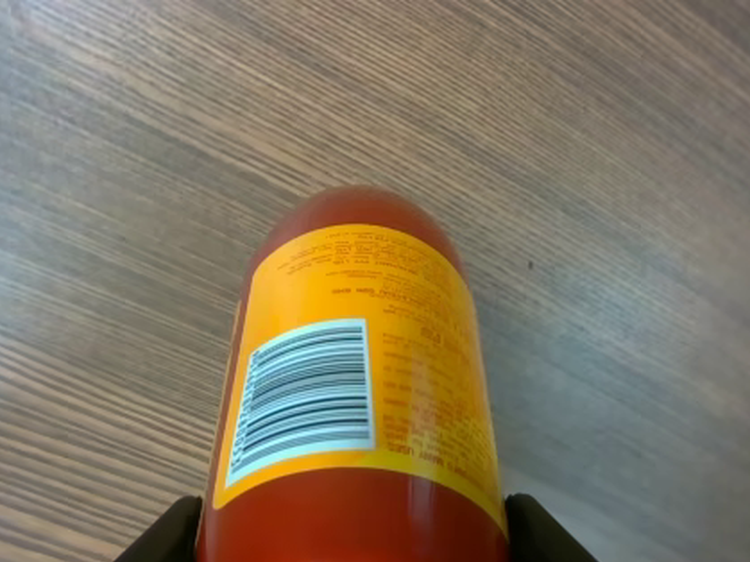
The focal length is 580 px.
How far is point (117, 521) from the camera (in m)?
0.319
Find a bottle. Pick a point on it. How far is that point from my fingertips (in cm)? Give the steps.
Where the fingertips would meet: at (350, 529), depth ≈ 9.5 cm
Bottle: at (351, 544), depth ≈ 6.5 cm
Ahead = object depth - fingertip depth = 6.5 - 9.5 = -3.0 cm
Right of the fingertips ≈ 0.0 cm
Down from the fingertips ≈ -0.9 cm
Straight-line distance = sqrt(ahead^2 + right^2 + down^2) = sqrt((-3.0)^2 + 0.0^2 + (-0.9)^2) = 3.1 cm
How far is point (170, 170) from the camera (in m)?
0.258
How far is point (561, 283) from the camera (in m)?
0.297
